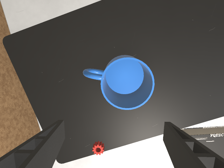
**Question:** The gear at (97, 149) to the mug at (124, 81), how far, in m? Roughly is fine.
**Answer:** About 0.17 metres

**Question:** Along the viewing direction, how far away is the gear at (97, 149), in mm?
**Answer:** About 391 millimetres

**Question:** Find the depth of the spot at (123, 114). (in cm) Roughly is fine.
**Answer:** About 38 centimetres

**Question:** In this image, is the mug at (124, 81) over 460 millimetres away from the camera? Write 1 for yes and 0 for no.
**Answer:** 0

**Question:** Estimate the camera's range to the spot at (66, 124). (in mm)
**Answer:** About 386 millimetres

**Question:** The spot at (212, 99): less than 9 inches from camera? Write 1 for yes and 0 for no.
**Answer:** 0

